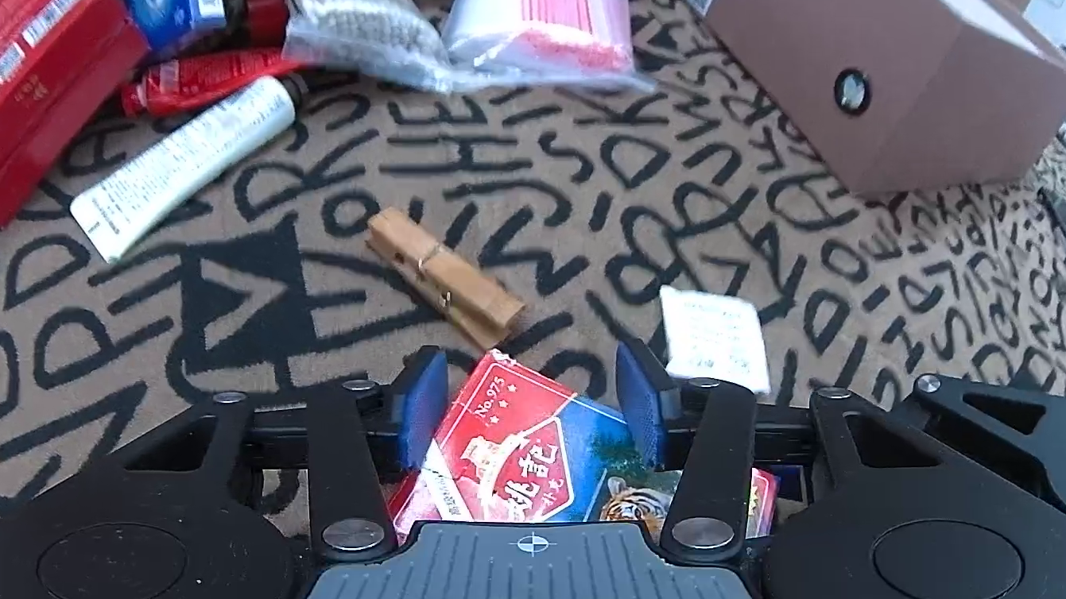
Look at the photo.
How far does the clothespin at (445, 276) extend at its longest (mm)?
62 mm

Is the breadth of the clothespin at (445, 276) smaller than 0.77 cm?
No

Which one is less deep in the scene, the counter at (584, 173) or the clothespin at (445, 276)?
The clothespin

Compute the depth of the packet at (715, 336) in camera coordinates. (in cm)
20.0 cm

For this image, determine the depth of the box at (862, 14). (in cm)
26.5 cm

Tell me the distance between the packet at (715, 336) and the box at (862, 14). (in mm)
196 mm

